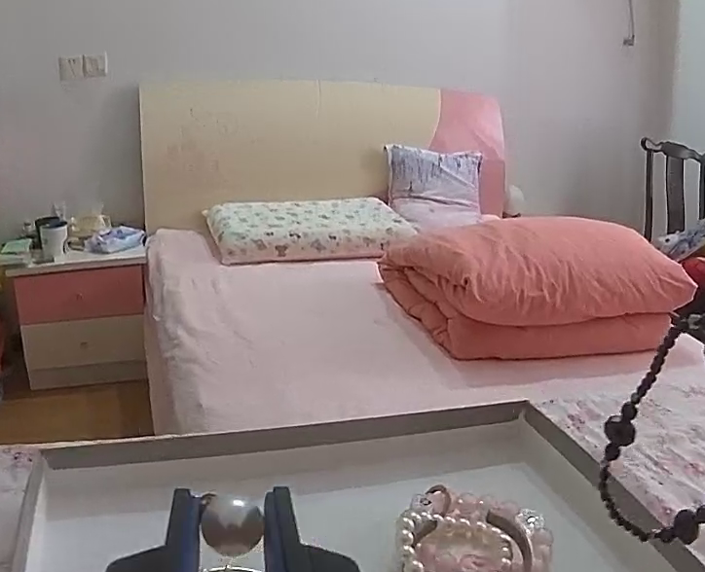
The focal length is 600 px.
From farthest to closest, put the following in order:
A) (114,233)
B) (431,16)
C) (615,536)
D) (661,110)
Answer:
(661,110) > (431,16) > (114,233) > (615,536)

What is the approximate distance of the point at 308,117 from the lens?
2212 mm

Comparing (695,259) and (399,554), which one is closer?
(399,554)

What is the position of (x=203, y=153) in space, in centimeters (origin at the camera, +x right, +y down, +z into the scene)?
(-52.8, -49.4, 210.4)

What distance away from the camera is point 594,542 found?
312mm

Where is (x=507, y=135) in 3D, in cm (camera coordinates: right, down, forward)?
(72.5, -69.0, 262.6)

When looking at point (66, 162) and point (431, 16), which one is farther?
point (431, 16)

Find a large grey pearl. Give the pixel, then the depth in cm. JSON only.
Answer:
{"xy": [232, 519], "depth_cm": 11.5}

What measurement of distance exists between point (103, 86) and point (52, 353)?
994mm

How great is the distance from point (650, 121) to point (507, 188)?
1.128 m

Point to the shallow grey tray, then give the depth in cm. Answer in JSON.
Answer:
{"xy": [639, 507], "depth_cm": 29.8}

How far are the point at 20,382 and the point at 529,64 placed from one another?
2528 millimetres

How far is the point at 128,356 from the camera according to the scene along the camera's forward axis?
6.257 feet

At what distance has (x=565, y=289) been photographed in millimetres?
1274

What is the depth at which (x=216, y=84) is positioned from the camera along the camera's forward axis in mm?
2069

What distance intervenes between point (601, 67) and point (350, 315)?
214.3cm

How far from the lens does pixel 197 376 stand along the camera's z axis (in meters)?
1.137

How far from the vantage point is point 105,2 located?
74.29 inches

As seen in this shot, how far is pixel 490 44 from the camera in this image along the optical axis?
97.33 inches

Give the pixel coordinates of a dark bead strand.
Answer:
(668, 453)
